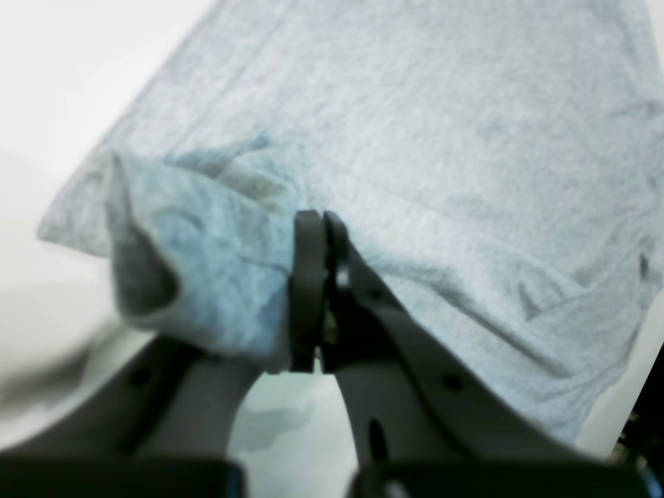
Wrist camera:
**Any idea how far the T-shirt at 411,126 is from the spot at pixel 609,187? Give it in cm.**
29.4 centimeters.

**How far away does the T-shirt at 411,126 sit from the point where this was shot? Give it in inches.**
8.5 inches.

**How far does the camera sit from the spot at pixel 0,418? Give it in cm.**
13.5 centimeters.

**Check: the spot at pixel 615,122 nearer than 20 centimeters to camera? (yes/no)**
No.

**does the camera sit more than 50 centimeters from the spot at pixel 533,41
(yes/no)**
No.

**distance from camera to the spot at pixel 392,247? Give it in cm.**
22.7 centimeters.

